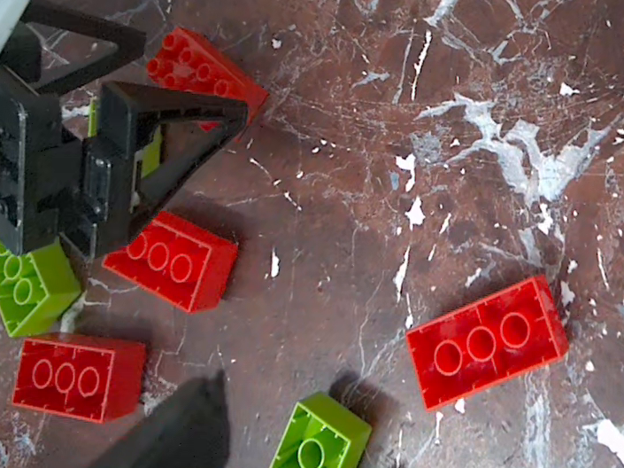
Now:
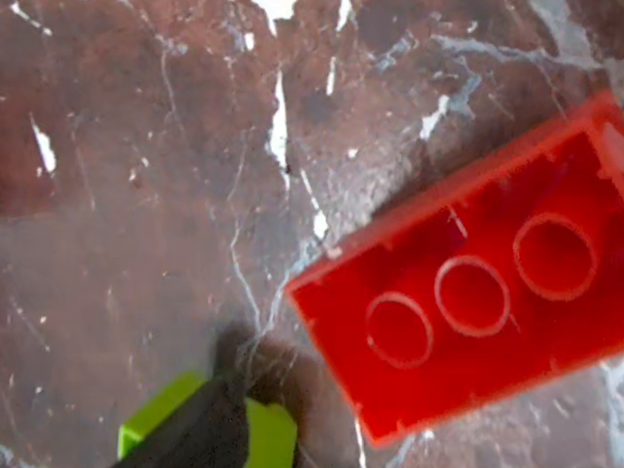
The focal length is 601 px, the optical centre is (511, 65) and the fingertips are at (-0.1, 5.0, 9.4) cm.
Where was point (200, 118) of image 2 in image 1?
[364, 261]
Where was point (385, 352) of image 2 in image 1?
[440, 367]
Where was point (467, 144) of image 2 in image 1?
[485, 290]
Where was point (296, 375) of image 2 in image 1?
[374, 403]
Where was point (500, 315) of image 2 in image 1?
[490, 353]
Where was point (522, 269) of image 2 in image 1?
[502, 334]
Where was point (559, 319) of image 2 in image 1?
[513, 357]
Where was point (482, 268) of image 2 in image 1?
[487, 331]
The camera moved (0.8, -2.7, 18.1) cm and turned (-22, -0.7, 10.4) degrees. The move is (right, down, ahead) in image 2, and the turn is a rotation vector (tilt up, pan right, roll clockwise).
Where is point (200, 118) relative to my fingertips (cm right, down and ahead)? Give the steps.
Same point in image 1: (364, 261)
Lens distortion: small
Corrected for the turn = (364, 261) rotated by (22, 0.7, -10.4) degrees = (395, 46)
Shift in x = 395 − 200 = 195 px
Pixels from centre = 395 − 511 = -116 px
Depth = (focal length × move right − pixels from centre × move ahead) / shift = (601 × 0.8 − (-116) × 18.1) / 195 = (480.8 − (-2099.6)) / 195 = 2580.4 / 195 = 13.2 cm
Right of the camera = (x − centre x) × depth / focal length = (200 − 511) × 13.2 / 601 = -6.8 cm
Down from the camera = (y − centre y) × depth / focal length = (118 − 65) × 13.2 / 601 = 1.2 cm
From the fingertips = (right, down, depth) − fingertips = (-6.8, 1.2, 13.2) − (-0.1, 5.0, 9.4) = (-6.7, -3.8, 3.8) cm
Would the fingertips close on that exact spot? no
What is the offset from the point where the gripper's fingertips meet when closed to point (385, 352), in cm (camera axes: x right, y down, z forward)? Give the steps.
Same point in image 1: (440, 367)
Lens distortion: small, but non-square pixels can throw off triangulation
Depth ≈ 10.6 cm
Right of the camera ≈ -2.2 cm
Down from the camera ≈ 4.7 cm
From the fingertips = (right, down, depth) − fingertips = (-2.2, 4.7, 10.6) − (-0.1, 5.0, 9.4) = (-2.1, -0.3, 1.2) cm
Would the fingertips close on that exact spot? maybe
